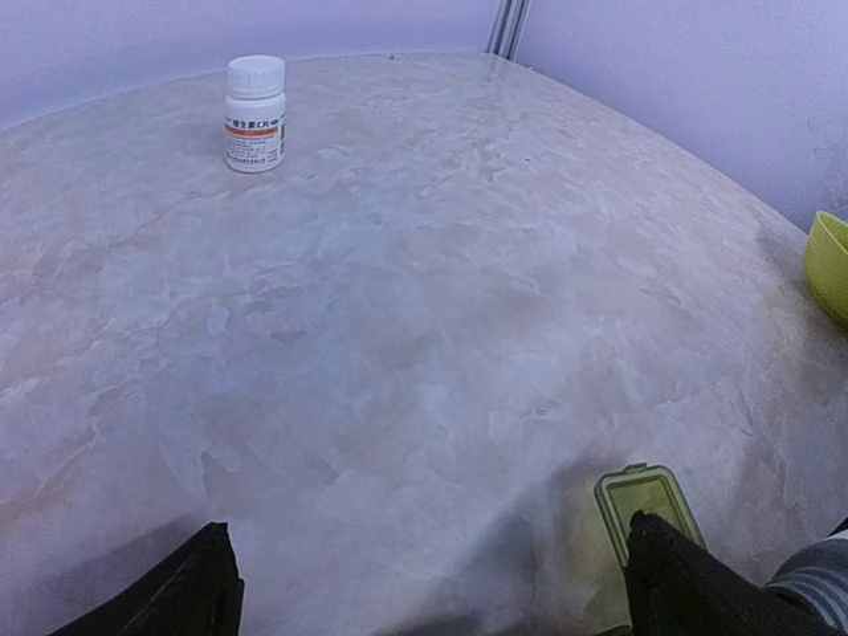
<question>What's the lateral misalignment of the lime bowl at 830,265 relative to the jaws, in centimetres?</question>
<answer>right by 28.3 cm</answer>
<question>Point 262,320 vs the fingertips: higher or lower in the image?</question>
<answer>higher</answer>
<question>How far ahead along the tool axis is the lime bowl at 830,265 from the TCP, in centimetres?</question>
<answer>16.9 cm</answer>
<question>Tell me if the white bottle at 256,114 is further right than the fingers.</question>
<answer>no</answer>
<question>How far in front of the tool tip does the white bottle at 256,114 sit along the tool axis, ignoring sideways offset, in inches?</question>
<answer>6.7 in</answer>
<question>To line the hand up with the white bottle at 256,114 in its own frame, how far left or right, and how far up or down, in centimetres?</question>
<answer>left by 8.5 cm / up by 8.7 cm</answer>
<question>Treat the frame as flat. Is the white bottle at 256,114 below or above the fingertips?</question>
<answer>above</answer>
